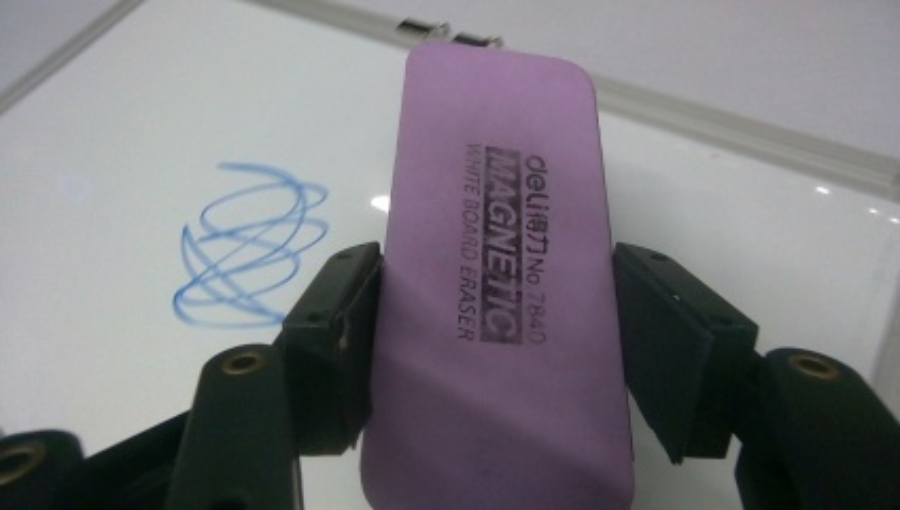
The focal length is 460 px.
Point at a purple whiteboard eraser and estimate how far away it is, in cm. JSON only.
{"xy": [497, 434], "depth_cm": 8.2}
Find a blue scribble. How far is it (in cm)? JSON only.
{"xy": [243, 258], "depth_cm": 19.2}
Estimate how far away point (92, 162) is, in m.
0.239
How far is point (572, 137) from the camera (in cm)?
11.0
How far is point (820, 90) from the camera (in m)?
0.191
